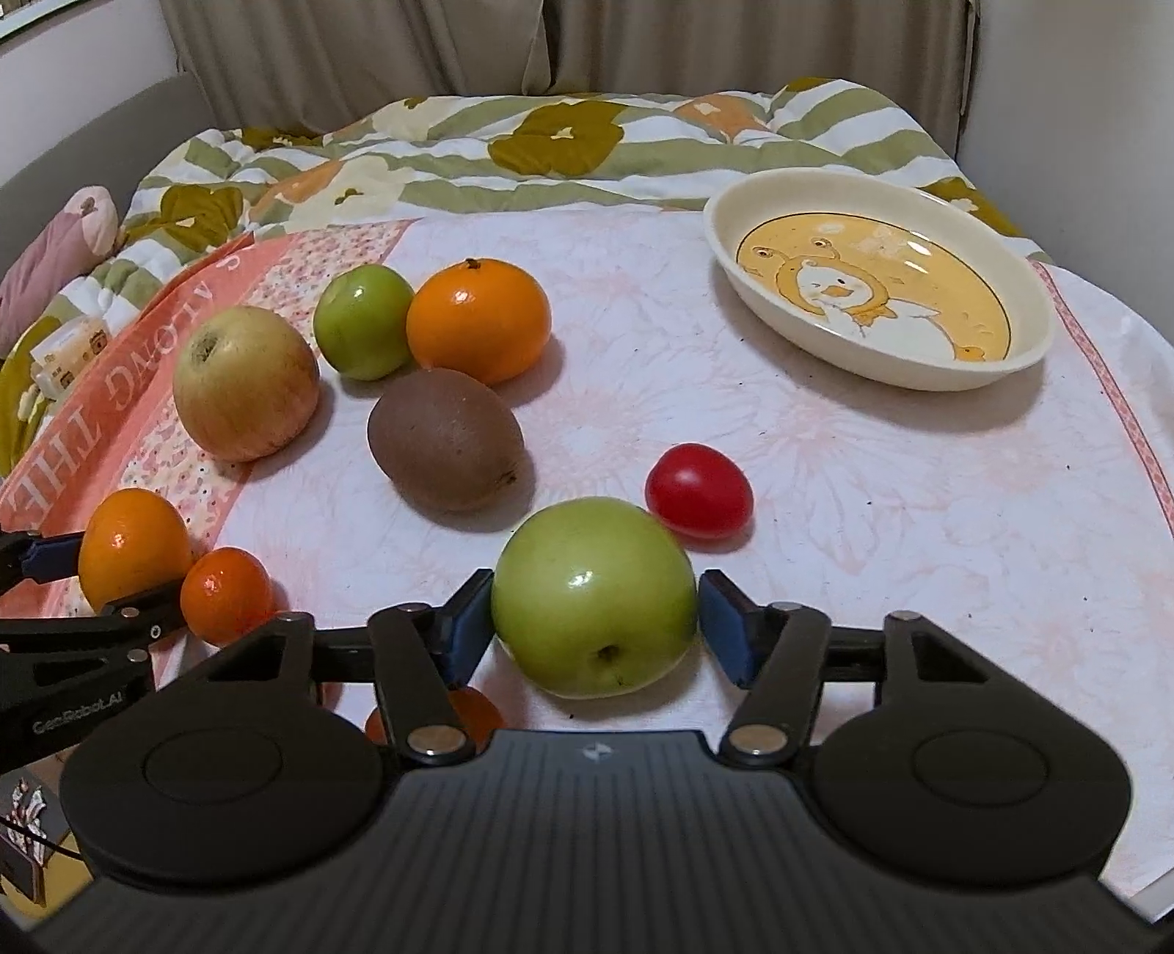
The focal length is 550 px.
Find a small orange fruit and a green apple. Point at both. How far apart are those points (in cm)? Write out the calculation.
Small orange fruit: pixel (478, 319), depth ≈ 20.5 cm
Green apple: pixel (593, 584), depth ≈ 11.3 cm
Offset across the image ≈ 9.1 cm
Depth offset = 20.5 - 11.3 = 9.2 cm
Straight-line distance = sqrt(offset across the image^2 + depth offset^2) = sqrt(9.1^2 + 9.2^2) = 12.9 cm
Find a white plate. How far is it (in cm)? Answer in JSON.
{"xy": [882, 279], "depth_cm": 26.4}
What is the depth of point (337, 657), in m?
0.086
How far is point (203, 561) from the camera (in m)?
0.154
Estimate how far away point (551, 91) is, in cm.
106.7
